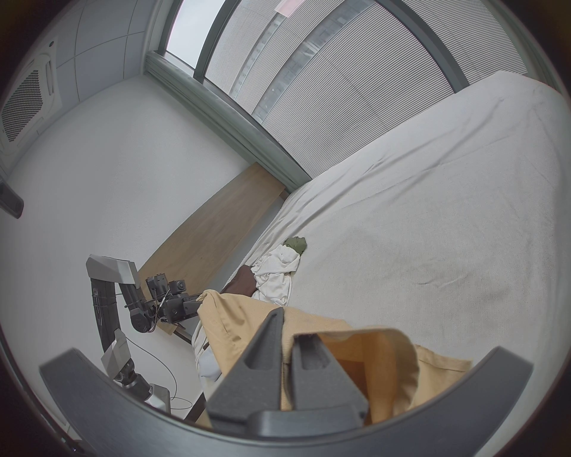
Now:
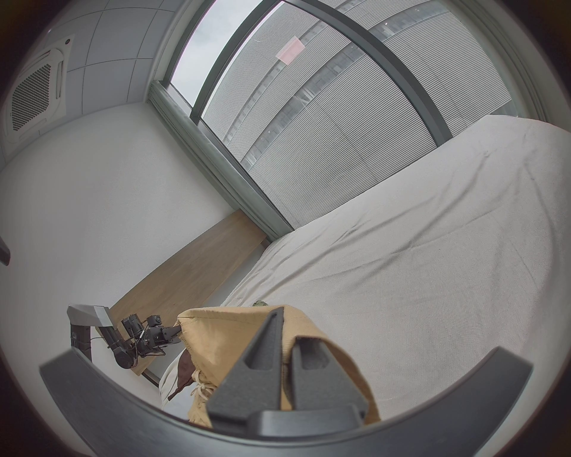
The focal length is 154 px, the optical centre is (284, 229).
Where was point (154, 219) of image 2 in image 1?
[172, 180]
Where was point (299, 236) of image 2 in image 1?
[321, 181]
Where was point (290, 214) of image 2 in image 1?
[307, 165]
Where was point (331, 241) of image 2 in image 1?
[358, 175]
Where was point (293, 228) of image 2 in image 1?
[311, 178]
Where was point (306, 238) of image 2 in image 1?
[329, 180]
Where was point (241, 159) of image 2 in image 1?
[251, 113]
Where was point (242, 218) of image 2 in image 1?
[260, 170]
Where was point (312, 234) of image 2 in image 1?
[334, 176]
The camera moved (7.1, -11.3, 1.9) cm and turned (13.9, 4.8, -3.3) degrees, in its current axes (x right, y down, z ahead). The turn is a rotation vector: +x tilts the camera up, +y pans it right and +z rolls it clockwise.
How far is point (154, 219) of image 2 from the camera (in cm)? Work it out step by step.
Same point in image 1: (172, 180)
Lens distortion: too large to triangulate
Depth by eye ≈ 95.6 cm
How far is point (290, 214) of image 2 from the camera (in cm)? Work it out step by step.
Same point in image 1: (307, 165)
Lens distortion: small
With the camera's turn undone = (307, 165) rotated by (-13.9, -4.8, 3.3) degrees = (295, 207)
Parallax in y = 207 − 214 = -7 px, too small to triangulate
Depth by eye ≈ 143.3 cm
